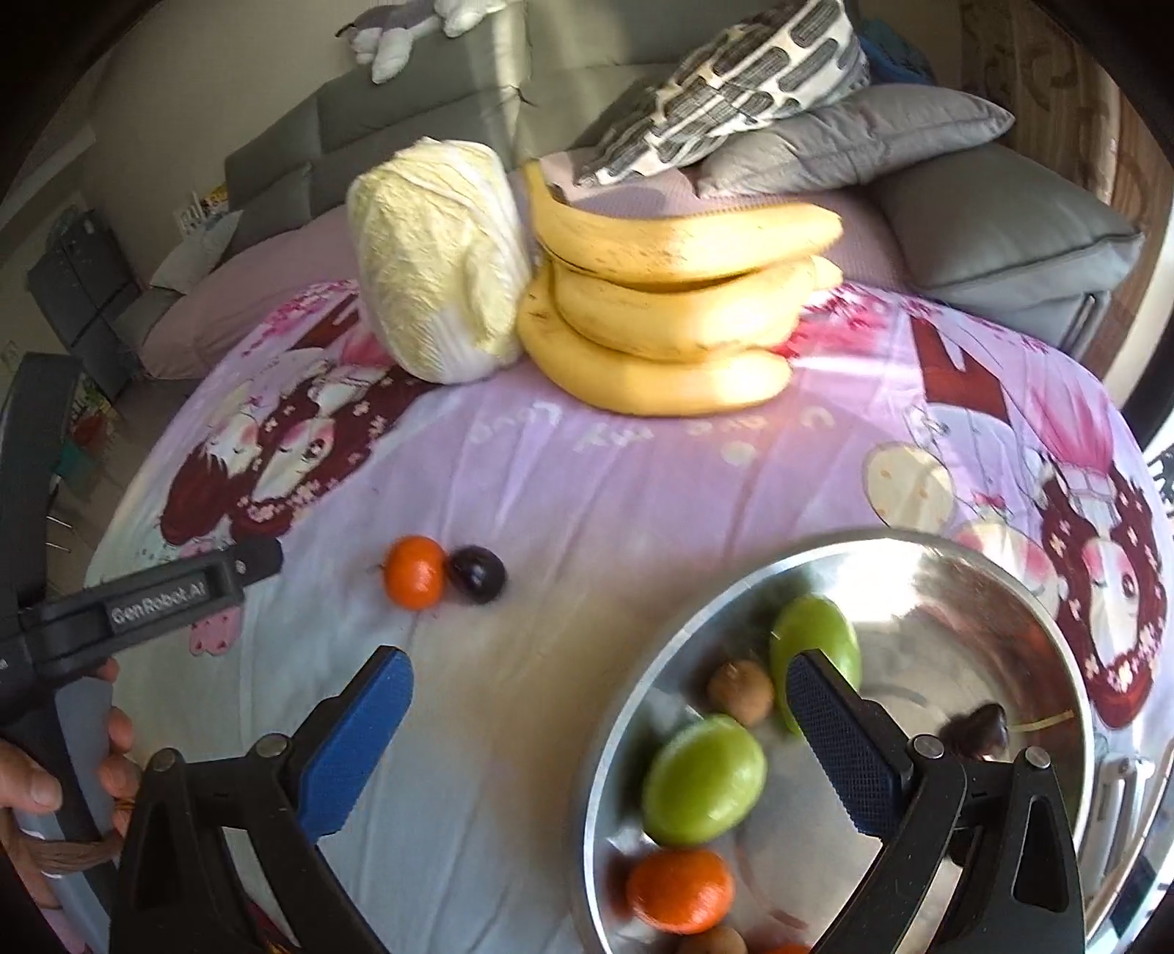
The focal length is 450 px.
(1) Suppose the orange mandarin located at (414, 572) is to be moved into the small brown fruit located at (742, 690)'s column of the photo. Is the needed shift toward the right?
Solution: yes
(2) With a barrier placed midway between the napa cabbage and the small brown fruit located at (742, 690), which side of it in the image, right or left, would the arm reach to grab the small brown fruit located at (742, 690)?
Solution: right
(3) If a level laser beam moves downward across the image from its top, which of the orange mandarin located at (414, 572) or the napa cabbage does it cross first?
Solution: the napa cabbage
